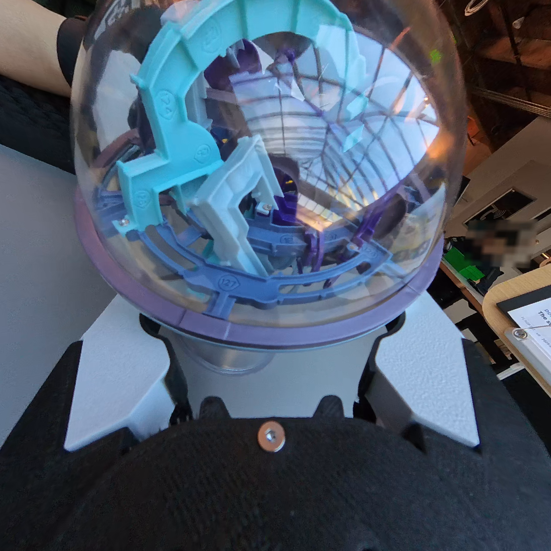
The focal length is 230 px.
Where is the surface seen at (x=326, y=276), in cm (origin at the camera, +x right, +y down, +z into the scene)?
(1.7, 0.0, 7.7)

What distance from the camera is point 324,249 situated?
0.246ft

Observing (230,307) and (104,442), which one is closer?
(104,442)

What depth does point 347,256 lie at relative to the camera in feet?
0.251

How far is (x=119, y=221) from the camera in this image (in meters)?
0.078

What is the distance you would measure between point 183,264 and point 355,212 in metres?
0.058

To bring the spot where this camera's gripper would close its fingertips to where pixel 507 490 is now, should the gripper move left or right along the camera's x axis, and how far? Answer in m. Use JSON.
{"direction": "right", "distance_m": 0.048}

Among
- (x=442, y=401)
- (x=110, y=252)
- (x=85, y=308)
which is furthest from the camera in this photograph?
(x=85, y=308)

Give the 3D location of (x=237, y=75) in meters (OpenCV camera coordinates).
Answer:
(-0.011, -0.058, 0.067)

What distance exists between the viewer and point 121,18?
0.216 feet

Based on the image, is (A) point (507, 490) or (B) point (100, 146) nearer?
(A) point (507, 490)

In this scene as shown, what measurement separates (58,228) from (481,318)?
6.325ft

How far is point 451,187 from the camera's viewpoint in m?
0.081

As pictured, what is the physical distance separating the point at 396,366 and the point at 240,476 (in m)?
0.051

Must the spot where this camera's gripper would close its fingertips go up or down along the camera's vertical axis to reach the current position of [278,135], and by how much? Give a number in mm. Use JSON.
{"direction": "up", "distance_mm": 29}

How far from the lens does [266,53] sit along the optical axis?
0.217 feet

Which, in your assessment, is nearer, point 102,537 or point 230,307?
point 102,537

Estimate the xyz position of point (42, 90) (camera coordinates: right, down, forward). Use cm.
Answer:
(-24.6, -19.5, 24.4)

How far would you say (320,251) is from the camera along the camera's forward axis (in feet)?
0.247

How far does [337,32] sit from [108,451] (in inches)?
4.76

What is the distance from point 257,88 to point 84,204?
80 millimetres

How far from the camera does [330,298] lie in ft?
0.256

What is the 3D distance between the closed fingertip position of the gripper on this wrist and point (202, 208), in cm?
9.1

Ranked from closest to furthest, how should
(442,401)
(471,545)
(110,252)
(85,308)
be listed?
(471,545), (442,401), (110,252), (85,308)

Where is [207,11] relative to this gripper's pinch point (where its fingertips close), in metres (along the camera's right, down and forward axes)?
(-0.015, -0.051, -0.097)

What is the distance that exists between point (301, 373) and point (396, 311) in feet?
0.557

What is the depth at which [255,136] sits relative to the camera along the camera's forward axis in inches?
2.71
